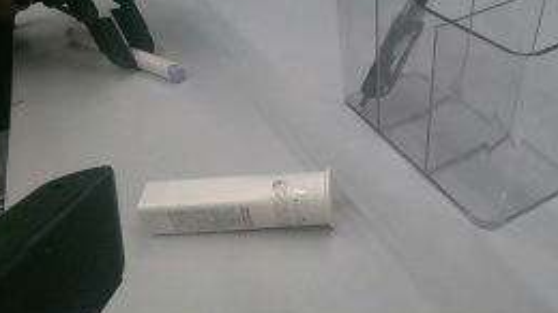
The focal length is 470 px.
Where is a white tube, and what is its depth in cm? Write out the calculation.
Location: (213, 204)
Endpoints: (140, 211), (331, 198)
Span in pixels = √((331 − 140)² + (211 − 198)²) = 191 px
Actual span ≈ 8.6 cm
Depth = focal length × actual span / span in pixels = 470 × 8.6 / 191 = 21.2 cm
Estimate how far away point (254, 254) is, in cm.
20.7
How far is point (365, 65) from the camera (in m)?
0.245
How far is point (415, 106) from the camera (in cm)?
21.4
